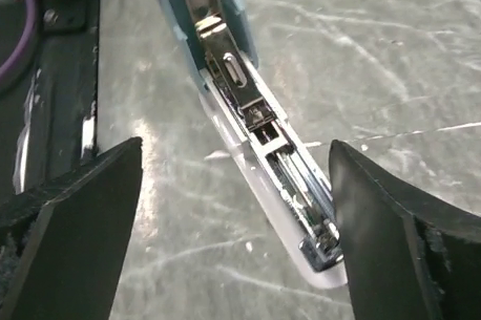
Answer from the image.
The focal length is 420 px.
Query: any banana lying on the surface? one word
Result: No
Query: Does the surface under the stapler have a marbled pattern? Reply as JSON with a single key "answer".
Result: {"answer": "yes"}
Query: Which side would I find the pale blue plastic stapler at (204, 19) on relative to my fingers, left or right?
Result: left
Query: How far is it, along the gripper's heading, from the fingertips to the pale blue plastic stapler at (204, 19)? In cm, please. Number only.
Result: 4.9
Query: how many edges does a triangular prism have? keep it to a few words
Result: nine edges
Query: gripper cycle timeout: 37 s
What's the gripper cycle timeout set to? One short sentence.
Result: The gripper cycle timeout is set to 37 s.
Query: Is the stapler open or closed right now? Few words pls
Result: open, insides exposed
